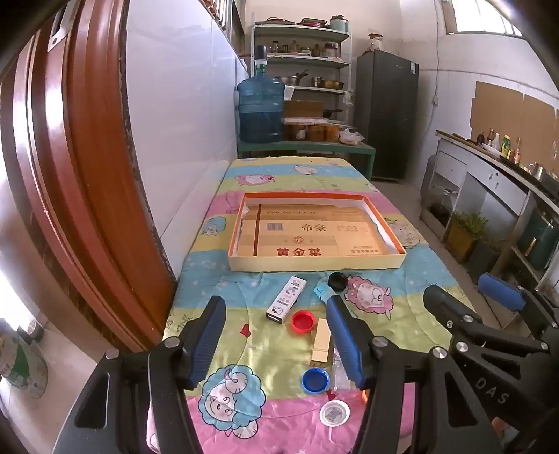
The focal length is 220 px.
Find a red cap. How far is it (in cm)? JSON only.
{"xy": [303, 320], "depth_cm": 26.7}
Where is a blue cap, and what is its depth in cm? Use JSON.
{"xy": [315, 380], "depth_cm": 19.9}
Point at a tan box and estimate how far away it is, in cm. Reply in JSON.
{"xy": [282, 231], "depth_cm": 41.2}
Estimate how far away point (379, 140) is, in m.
1.855
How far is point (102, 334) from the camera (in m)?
0.321
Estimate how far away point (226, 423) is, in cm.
15.8
